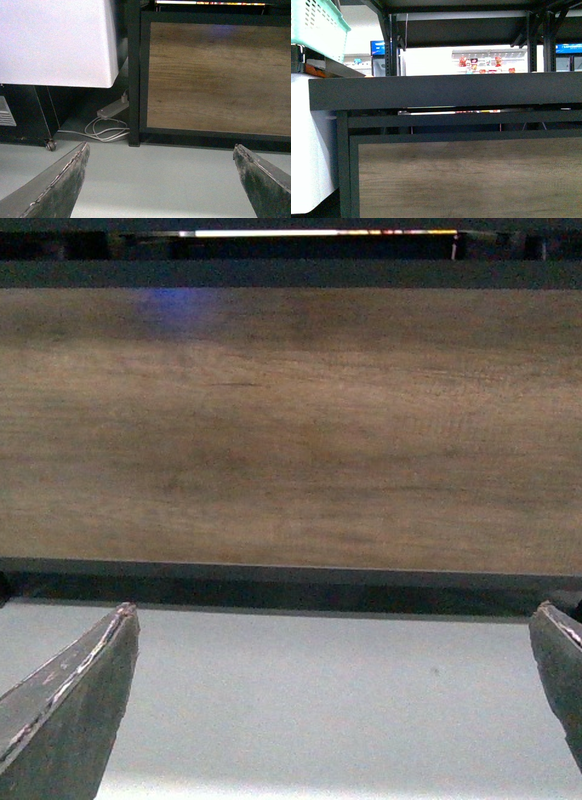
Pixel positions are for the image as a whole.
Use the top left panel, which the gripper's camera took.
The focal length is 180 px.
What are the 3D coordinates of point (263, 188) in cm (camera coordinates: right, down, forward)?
(5.1, 3.4, 7.8)

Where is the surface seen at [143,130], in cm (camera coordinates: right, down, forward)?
(-0.6, 8.3, 77.9)

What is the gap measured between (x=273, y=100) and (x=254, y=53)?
0.657 feet

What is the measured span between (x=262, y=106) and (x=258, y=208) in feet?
2.283

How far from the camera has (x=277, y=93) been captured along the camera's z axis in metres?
0.630

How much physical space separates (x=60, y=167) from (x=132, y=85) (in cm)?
59.9

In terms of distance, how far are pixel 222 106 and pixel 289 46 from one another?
265 millimetres

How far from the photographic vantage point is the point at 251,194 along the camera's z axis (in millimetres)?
85

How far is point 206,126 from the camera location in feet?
2.399

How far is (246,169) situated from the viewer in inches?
3.47

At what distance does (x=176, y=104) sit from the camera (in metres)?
0.688

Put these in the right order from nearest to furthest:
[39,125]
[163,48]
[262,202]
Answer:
[262,202] → [163,48] → [39,125]

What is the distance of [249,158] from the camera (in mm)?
86

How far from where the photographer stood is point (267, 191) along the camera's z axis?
76 mm

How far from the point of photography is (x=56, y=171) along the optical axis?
0.073m

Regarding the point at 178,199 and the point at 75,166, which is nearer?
the point at 75,166

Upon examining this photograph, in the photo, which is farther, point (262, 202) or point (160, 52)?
point (160, 52)
